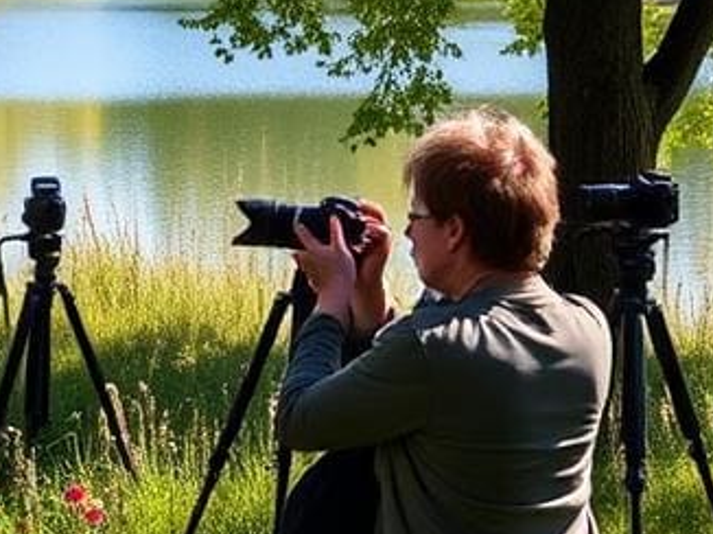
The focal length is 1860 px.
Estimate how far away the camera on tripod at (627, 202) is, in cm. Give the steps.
Endpoints: (575, 202), (679, 202)
Real size ≈ 24.3 cm
Apparent size = 679 - 575 = 104 px
Distance = focal length · real size / apparent size = 1860 · 24.3 / 104 = 434.6 cm
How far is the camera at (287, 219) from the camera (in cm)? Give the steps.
Endpoints: (233, 237), (365, 237)
Real size ≈ 26.5 cm
Apparent size = 365 - 233 = 132 px
Distance = focal length · real size / apparent size = 1860 · 26.5 / 132 = 373.4 cm
